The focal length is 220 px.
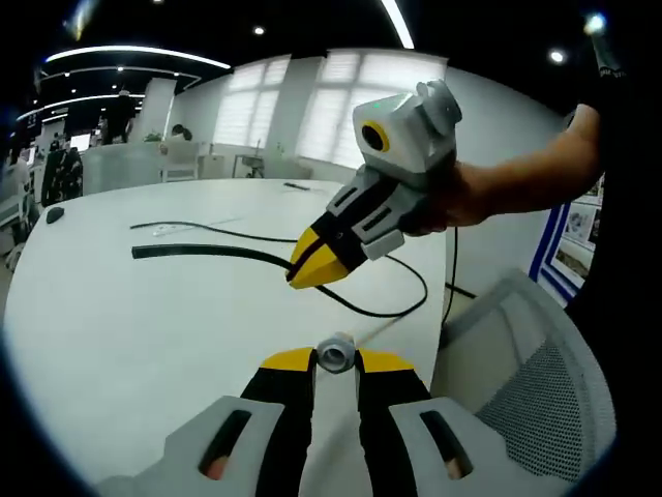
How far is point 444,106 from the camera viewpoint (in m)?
0.11

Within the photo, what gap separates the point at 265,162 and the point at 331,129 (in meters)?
1.49

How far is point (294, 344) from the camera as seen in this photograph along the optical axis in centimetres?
25.1

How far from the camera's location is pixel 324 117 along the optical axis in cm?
262.2

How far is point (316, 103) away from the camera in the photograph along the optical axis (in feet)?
8.60

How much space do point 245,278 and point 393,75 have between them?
2947 millimetres

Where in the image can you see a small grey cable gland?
(336, 353)

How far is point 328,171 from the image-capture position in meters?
2.78

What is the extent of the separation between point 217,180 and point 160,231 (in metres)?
0.77

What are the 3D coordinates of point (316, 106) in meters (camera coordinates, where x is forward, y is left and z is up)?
(2.635, 0.265, 2.060)

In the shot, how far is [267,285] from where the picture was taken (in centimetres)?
35.0

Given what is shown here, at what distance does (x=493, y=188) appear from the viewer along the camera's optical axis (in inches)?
6.50

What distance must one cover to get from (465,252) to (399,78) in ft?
7.41

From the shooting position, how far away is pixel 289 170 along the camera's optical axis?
6.003 feet

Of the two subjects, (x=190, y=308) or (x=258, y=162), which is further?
(x=258, y=162)

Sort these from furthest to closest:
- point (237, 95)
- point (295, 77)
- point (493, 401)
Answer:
point (237, 95), point (295, 77), point (493, 401)

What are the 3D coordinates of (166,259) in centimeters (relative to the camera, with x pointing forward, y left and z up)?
(31.7, 31.2, -1.7)

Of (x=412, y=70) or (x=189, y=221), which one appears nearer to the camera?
(x=189, y=221)
